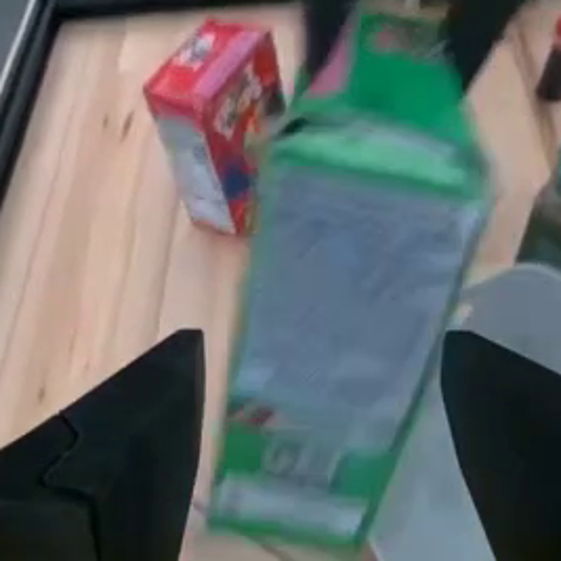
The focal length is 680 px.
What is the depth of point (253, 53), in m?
0.381
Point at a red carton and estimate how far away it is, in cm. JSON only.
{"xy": [211, 93], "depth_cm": 36.2}
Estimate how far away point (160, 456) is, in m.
0.079
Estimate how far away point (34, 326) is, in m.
0.436
